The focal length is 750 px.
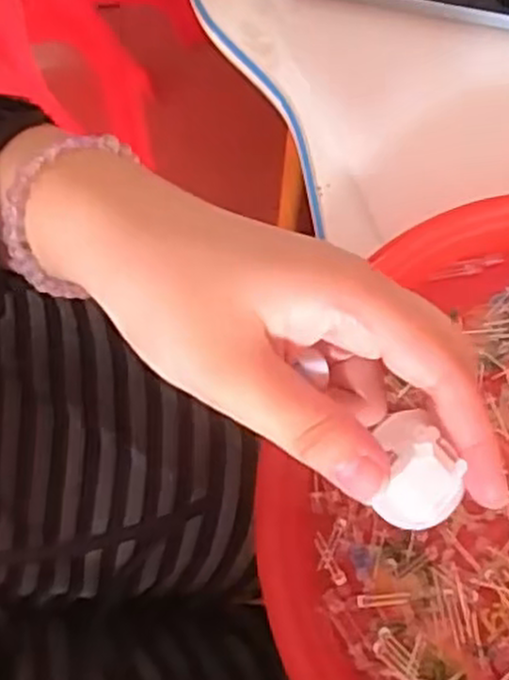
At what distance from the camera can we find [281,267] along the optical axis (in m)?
0.214

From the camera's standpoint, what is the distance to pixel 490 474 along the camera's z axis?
222mm

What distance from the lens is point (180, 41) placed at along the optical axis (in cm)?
103.2

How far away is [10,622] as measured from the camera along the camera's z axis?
419 millimetres

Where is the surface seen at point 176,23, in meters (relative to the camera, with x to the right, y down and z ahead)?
(-0.107, -0.438, 1.006)

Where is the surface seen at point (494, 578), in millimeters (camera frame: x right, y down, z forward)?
(94, 90, 297)

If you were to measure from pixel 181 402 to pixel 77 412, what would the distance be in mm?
50

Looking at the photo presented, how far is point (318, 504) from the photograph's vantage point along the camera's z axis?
12.33 inches

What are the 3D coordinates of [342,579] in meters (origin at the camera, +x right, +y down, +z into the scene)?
(0.036, 0.090, 0.306)

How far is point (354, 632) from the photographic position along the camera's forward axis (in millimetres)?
303

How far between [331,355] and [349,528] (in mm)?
92

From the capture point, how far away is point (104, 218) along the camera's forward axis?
227 millimetres

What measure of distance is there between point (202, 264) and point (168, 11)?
2.918ft

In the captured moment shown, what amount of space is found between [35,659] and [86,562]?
0.147 ft

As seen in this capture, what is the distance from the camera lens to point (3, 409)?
40.4 centimetres

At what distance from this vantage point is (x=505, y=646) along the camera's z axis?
0.961ft

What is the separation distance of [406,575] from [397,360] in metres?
0.120
